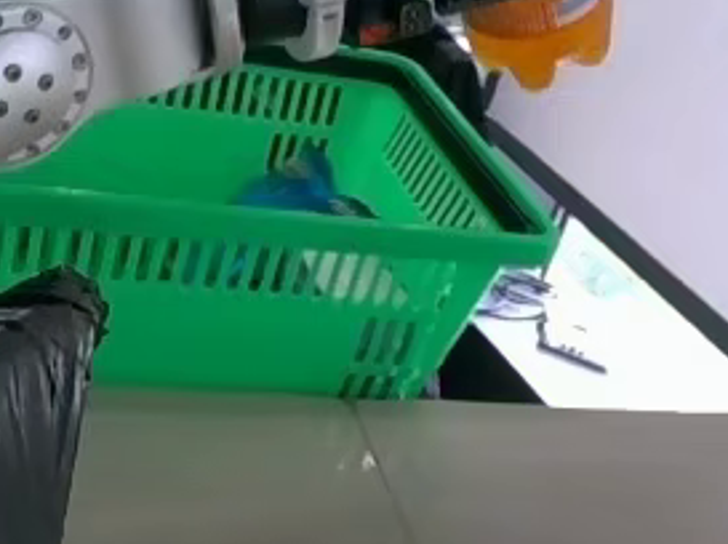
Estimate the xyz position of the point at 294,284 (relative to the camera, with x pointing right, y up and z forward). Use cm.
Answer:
(-3.6, -0.6, 54.3)

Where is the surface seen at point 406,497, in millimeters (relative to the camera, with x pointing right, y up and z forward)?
(22, -118, 557)

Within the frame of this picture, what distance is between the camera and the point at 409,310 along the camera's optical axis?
580mm

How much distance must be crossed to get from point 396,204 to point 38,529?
659mm

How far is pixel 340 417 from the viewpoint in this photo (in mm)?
601

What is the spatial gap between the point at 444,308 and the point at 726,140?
0.567 m

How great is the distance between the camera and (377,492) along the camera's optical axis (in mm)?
554

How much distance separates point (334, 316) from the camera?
566mm

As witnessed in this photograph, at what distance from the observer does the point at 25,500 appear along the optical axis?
0.081 meters

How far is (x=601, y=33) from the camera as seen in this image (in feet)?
1.215

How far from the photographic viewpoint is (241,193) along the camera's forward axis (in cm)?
78.6

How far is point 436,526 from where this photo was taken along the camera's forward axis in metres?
0.543

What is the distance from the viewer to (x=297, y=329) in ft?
1.848

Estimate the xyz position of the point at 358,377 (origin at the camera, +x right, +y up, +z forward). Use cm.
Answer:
(-0.3, -6.0, 60.6)
